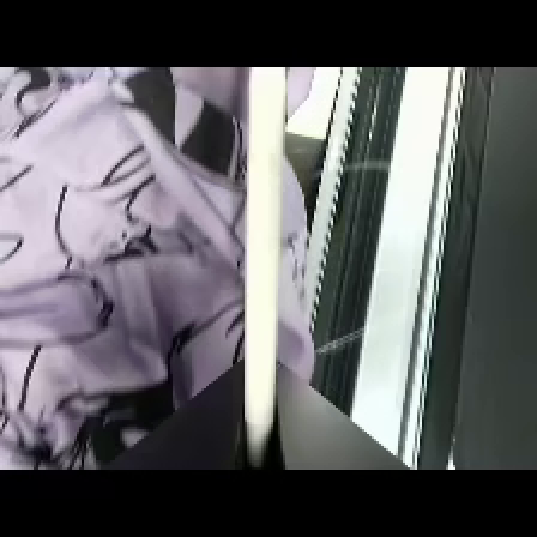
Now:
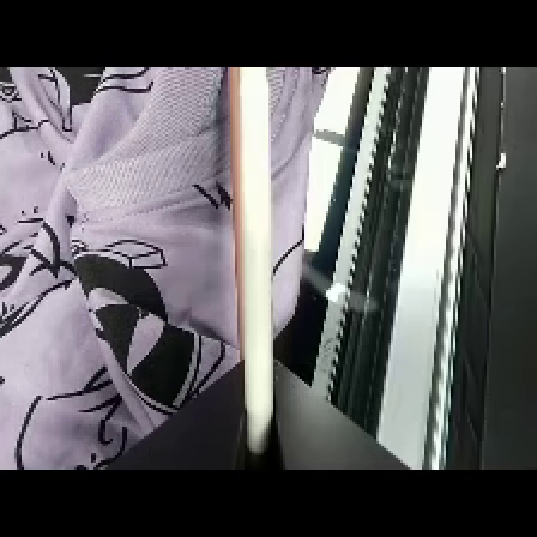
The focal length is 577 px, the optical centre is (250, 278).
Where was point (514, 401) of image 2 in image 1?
[499, 185]
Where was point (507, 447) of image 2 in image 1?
[490, 223]
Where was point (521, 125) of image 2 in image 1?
out of view
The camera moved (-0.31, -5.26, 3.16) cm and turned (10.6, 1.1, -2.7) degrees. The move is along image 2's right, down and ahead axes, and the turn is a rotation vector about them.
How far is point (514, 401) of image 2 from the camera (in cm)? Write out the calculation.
Same point in image 1: (499, 185)
Lens distortion: small
Without the rotation = (499, 185) rotated by (-10.6, -1.1, 2.7) degrees = (485, 304)
Shift in y = 304 - 401 = -97 px
Pixels from centre = 304 - 278 = 26 px
Depth = (focal length * move down - pixels from centre * move ahead) / shift = (577 * (-5.26) - 26 * 3.16) / (-97) = (-3035.02 - 82.16) / (-97) = -3117.18 / (-97) = 32.1 cm
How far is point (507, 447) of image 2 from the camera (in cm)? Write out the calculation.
Same point in image 1: (490, 223)
Lens distortion: small
Without the rotation = (490, 223) rotated by (-10.6, -1.1, 2.7) degrees = (477, 341)
Shift in y = 341 - 447 = -106 px
Pixels from centre = 341 - 278 = 63 px
Depth = (focal length * move down - pixels from centre * move ahead) / shift = (577 * (-5.26) - 63 * 3.16) / (-106) = (-3035.02 - 199.08) / (-106) = -3234.1 / (-106) = 30.5 cm
